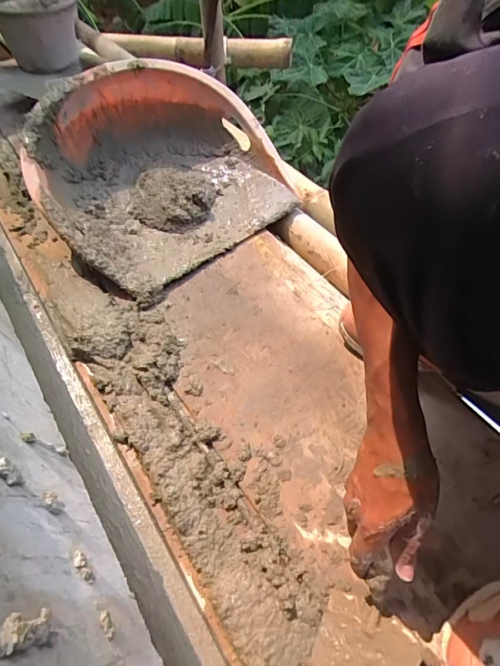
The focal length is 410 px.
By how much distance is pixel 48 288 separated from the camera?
0.70m

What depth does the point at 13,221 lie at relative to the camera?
81.2 cm

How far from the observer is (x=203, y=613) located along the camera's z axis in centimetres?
42.7

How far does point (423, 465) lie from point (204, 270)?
486 millimetres

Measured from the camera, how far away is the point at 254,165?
2.724 ft

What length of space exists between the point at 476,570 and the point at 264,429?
285 millimetres

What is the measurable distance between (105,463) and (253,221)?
0.49 m

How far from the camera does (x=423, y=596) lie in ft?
1.47

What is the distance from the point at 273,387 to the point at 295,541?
19.9 cm

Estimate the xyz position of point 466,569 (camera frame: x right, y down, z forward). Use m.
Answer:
(0.242, 0.264, 0.460)

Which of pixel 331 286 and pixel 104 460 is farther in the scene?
pixel 331 286

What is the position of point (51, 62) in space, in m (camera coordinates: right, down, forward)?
(-0.574, -0.783, 1.188)

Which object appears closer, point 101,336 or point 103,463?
point 103,463

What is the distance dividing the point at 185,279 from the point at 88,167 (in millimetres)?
337

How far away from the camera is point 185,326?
651 millimetres

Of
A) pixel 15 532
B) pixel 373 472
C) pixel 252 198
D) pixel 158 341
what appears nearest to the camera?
pixel 15 532

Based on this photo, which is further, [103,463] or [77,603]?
[103,463]

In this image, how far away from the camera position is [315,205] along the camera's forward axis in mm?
830

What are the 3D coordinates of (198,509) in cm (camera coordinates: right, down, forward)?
(-6.2, 21.3, 49.4)

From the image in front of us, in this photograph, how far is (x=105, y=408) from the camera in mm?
584

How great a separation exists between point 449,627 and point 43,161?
868 millimetres

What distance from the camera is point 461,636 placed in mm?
387

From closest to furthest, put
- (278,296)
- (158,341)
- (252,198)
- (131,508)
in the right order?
(131,508) < (158,341) < (278,296) < (252,198)
